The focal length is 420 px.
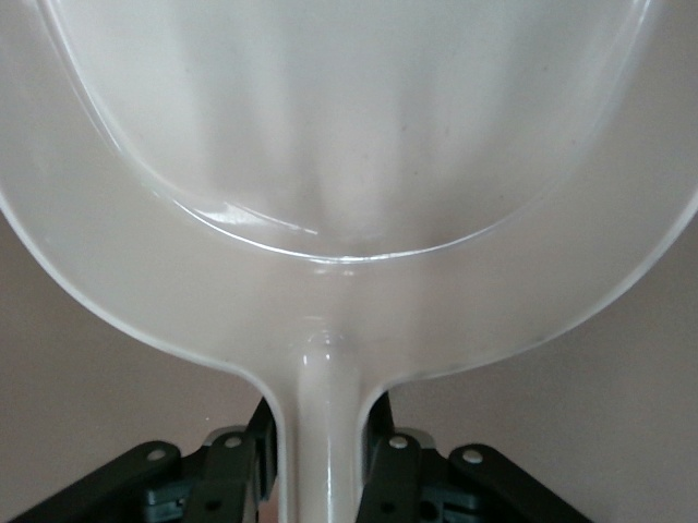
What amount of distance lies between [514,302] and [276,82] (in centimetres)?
11.6

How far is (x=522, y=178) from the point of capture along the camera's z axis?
163 millimetres

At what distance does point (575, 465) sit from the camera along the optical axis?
0.794ft

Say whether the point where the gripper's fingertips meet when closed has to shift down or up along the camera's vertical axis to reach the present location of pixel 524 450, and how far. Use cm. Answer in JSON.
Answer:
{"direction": "down", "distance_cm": 4.3}

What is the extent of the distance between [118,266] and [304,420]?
0.261ft

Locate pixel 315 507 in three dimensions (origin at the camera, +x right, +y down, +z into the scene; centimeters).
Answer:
(-1.1, 7.5, 13.1)

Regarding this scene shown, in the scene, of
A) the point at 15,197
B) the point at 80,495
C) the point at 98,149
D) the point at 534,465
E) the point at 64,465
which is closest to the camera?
the point at 80,495

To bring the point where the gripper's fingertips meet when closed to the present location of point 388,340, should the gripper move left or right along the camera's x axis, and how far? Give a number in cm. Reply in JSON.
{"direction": "right", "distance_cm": 2.3}

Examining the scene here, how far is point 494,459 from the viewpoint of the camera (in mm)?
109

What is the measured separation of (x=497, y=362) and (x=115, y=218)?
0.596 ft

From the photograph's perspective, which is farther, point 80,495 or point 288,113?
point 288,113

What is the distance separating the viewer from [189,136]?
6.44 inches

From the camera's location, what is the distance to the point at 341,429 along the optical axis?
0.436ft

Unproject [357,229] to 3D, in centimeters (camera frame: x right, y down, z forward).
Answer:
(0.2, -1.5, 17.6)

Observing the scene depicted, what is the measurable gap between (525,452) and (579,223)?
152 mm

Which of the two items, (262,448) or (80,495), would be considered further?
(262,448)

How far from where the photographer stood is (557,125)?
0.155m

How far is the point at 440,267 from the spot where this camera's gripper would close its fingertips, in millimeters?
77

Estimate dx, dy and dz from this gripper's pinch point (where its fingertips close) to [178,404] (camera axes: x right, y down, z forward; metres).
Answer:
(-0.088, 0.016, 0.072)

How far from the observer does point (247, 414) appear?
0.777ft

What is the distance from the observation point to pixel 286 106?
0.158 m

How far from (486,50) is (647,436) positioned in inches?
8.64

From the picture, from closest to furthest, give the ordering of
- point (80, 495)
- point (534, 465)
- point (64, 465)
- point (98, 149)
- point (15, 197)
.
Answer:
point (80, 495)
point (15, 197)
point (98, 149)
point (534, 465)
point (64, 465)

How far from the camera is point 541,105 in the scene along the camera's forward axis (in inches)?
6.00

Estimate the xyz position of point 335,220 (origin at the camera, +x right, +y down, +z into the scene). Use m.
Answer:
(-0.007, -0.019, 0.176)

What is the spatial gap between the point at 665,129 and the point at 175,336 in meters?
0.171

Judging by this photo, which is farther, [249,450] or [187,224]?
[187,224]
